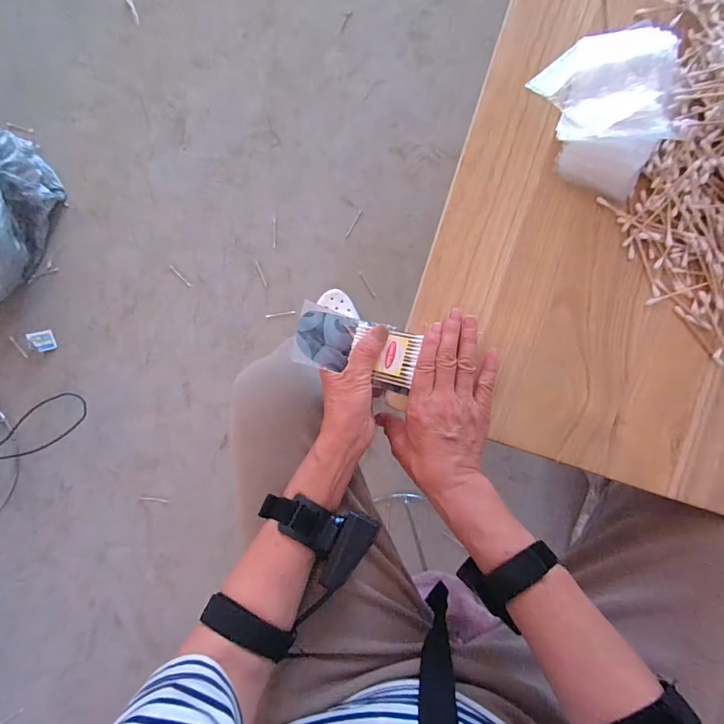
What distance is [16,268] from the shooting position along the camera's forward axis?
0.861 meters

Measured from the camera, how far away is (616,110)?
0.370 meters

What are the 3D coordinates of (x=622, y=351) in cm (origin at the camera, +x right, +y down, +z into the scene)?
(26.3, -0.9, 39.1)

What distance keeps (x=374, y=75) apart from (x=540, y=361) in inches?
36.67

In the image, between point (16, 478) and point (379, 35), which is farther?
point (379, 35)

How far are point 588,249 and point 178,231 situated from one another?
35.98 inches

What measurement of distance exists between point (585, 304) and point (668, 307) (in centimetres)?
8.1

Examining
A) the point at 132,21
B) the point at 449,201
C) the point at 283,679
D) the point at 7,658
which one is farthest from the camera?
the point at 132,21

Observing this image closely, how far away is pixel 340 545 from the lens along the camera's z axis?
33.4 cm

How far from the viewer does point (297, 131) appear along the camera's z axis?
0.965m

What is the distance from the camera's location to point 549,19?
429 millimetres

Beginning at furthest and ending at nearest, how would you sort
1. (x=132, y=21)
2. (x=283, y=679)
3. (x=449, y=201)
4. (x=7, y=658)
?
1. (x=132, y=21)
2. (x=7, y=658)
3. (x=449, y=201)
4. (x=283, y=679)

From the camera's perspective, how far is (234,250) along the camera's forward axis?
943 millimetres

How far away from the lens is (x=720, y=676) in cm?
34.9

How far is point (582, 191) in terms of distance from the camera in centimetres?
40.5

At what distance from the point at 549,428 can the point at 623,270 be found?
0.178 m

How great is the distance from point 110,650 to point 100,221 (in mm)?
1052

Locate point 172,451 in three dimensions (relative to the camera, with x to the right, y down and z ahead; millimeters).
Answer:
(-471, 225, 901)

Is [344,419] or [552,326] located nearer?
[344,419]

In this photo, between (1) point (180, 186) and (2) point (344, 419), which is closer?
(2) point (344, 419)

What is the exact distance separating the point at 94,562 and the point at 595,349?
113.8 cm

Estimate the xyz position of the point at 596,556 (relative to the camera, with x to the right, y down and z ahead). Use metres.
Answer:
(0.265, 0.221, 0.421)

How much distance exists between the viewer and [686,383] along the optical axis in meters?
0.387
